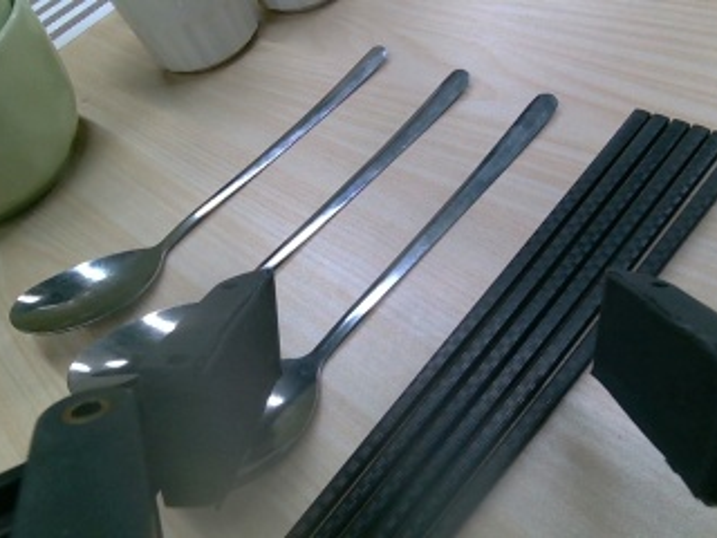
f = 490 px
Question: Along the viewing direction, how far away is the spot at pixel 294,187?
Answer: Depth: 197 millimetres.

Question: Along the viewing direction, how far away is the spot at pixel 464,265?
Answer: Depth: 157 millimetres.

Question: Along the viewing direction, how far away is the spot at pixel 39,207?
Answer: Depth: 234 millimetres.

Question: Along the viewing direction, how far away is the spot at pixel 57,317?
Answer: Depth: 169 millimetres.

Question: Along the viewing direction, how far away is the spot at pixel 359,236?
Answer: Depth: 175 millimetres.

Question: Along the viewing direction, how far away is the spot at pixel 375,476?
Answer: Depth: 129 millimetres.

